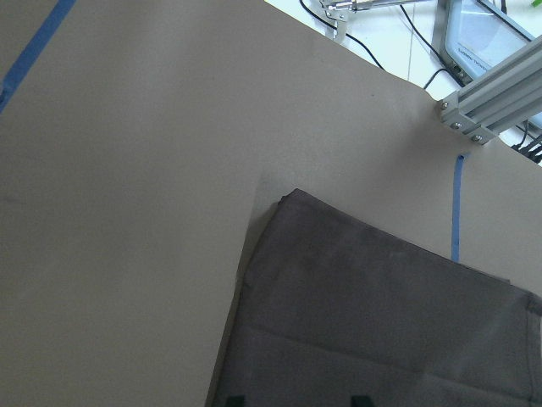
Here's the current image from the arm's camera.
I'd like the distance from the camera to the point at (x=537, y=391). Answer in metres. Approximately 0.378 metres
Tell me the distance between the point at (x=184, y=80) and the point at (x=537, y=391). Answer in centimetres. Approximately 43.6 centimetres
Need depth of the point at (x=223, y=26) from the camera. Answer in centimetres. Approximately 35.5 centimetres
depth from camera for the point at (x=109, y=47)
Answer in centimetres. Approximately 29.9 centimetres
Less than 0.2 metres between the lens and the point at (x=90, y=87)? Nope
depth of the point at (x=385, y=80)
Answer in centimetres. Approximately 42.8 centimetres
